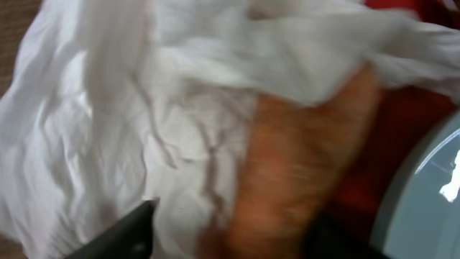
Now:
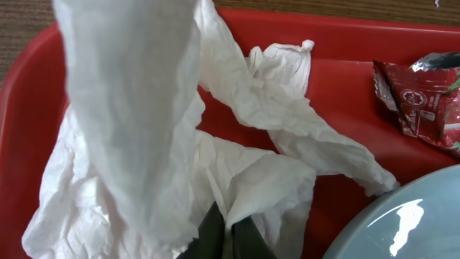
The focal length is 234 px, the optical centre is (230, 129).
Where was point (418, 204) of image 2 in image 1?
out of view
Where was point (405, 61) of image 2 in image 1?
out of view
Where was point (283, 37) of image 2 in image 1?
out of view
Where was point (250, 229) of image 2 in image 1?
on the gripper
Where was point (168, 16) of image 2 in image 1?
out of view
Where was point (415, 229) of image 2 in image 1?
out of view
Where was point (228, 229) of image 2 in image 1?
on the gripper
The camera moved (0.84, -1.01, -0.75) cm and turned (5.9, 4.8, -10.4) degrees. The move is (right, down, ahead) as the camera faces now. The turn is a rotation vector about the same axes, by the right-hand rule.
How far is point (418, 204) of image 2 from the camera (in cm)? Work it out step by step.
In image 1: out of view, so can't triangulate
Depth ~ 9.8 cm
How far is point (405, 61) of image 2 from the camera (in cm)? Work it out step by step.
In image 1: out of view, so can't triangulate
Depth ~ 12.3 cm
